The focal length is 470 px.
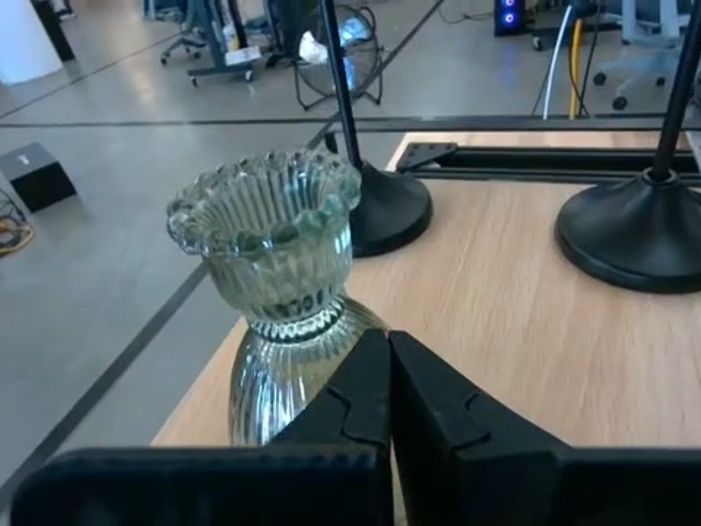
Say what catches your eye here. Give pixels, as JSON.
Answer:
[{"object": "glass holder", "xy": [267, 278]}]

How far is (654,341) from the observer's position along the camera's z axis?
0.541 feet

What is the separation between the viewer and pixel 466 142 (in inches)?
23.45

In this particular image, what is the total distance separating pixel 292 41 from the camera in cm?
361.0

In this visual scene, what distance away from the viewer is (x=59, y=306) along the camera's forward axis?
190.7cm

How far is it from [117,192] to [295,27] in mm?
1856

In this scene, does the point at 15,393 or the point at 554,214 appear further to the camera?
the point at 15,393

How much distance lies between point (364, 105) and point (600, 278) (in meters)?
3.080

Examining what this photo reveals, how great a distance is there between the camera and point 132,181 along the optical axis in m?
2.706

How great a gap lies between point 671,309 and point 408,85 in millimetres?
3330

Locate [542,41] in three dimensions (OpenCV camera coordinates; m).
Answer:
(1.423, -1.640, 3.512)

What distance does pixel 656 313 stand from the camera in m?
0.173

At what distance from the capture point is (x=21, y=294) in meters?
2.005

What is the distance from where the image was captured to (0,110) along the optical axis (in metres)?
4.244

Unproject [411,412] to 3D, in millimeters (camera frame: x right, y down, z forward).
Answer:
(10, 26, 80)

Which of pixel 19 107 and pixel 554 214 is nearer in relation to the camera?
pixel 554 214

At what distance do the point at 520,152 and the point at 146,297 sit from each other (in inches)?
66.11

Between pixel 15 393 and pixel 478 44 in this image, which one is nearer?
pixel 15 393
